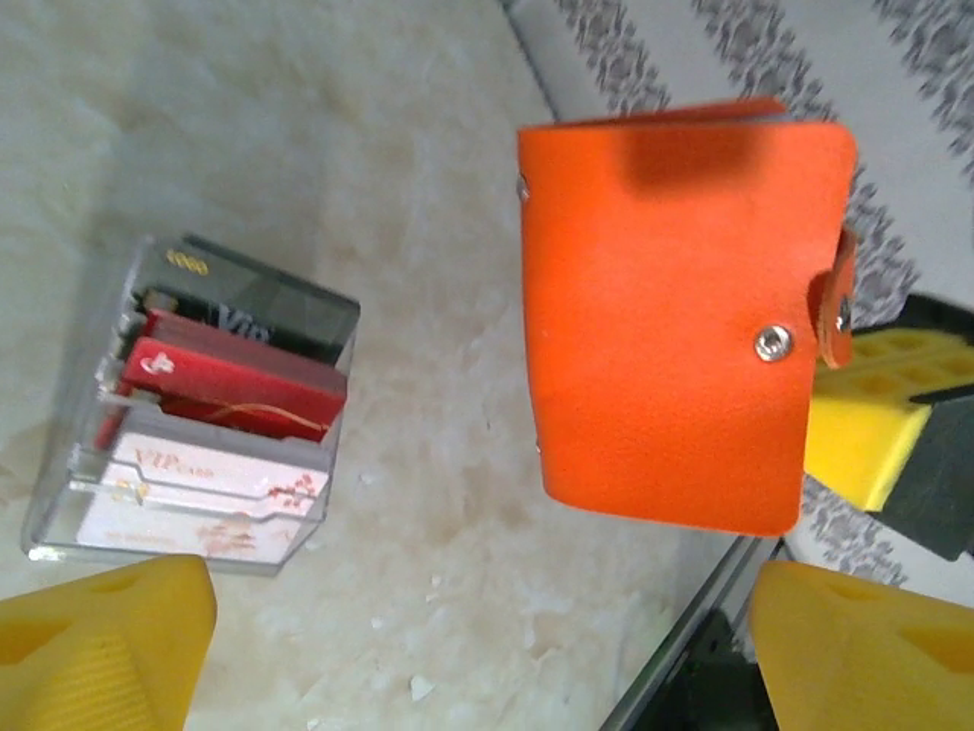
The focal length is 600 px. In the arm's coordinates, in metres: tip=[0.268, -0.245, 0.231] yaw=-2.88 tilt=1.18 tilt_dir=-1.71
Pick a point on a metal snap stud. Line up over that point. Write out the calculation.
Metal snap stud: pixel (772, 343)
Spot straight below the gripper: (92, 677)
Error right in the image ~ 0.064 m
Error up in the image ~ 0.061 m
Image right, in the arm's axes = (cos(yaw), sin(yaw)) = (cos(-2.88), sin(-2.88)) = (-0.966, -0.259)
Image up, in the arm's axes = (-sin(yaw), cos(yaw)) = (0.259, -0.966)
Move = error right * image right + error up * image up = 0.064 * (-0.966, -0.259) + 0.061 * (0.259, -0.966) = (-0.046, -0.076) m
New position = tip + move = (0.268, -0.245) + (-0.046, -0.076) = (0.222, -0.321) m
Distance to move = sqrt((-0.046)**2 + (-0.076)**2) = 0.089 m
Lined up already (within 0.02 m)? 0.089 >= 0.02, so no
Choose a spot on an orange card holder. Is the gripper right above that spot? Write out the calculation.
Orange card holder: pixel (691, 252)
Spot straight below the gripper: (92, 677)
Error right in the image ~ 0.041 m
Error up in the image ~ 0.079 m
Image right, in the arm's axes = (cos(yaw), sin(yaw)) = (cos(-2.88), sin(-2.88)) = (-0.966, -0.259)
Image up, in the arm's axes = (-sin(yaw), cos(yaw)) = (0.259, -0.966)
Move = error right * image right + error up * image up = 0.041 * (-0.966, -0.259) + 0.079 * (0.259, -0.966) = (-0.019, -0.087) m
New position = tip + move = (0.268, -0.245) + (-0.019, -0.087) = (0.249, -0.332) m
Distance to move = sqrt((-0.019)**2 + (-0.087)**2) = 0.089 m
Lined up (within 0.02 m)? 0.089 >= 0.02, so no
